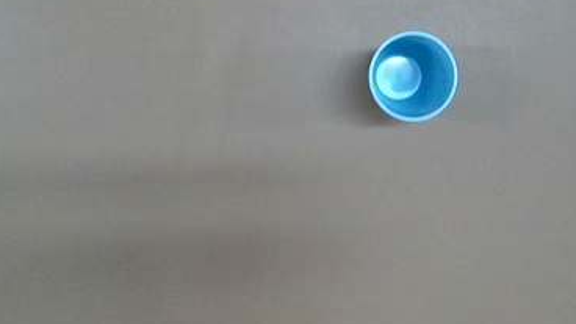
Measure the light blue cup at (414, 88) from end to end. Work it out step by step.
Real size ~ 8.6 cm
Edge pixels: (414, 32), (414, 121)
Size in the image = 121 - 32 = 89 px
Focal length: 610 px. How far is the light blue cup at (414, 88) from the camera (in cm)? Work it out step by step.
Distance from the camera = focal length * real size / size in the image = 610 * 8.6 / 89 = 58.9 cm
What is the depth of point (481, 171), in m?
0.643
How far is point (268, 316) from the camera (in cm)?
65.9
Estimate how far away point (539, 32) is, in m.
0.629
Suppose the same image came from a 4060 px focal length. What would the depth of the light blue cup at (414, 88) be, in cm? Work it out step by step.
Distance from the camera = focal length * real size / size in the image = 4060 * 8.6 / 89 = 392.3 cm
